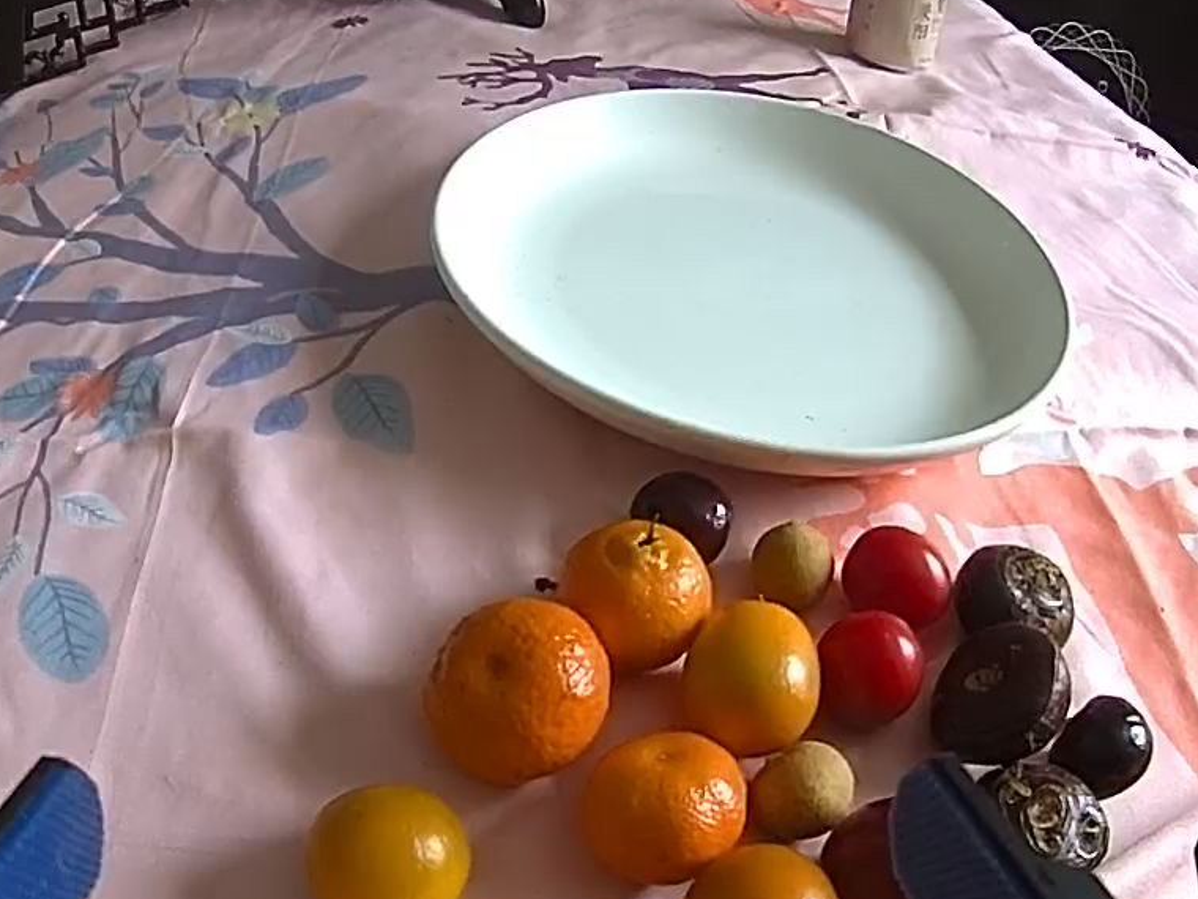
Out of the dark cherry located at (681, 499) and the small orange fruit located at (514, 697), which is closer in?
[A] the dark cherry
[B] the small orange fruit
[B]
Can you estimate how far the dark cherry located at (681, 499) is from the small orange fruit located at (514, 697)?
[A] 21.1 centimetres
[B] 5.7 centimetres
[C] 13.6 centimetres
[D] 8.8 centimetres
[D]
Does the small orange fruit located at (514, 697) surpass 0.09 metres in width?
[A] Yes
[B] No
[B]
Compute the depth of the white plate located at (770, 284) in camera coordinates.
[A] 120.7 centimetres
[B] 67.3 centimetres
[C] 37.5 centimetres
[C]
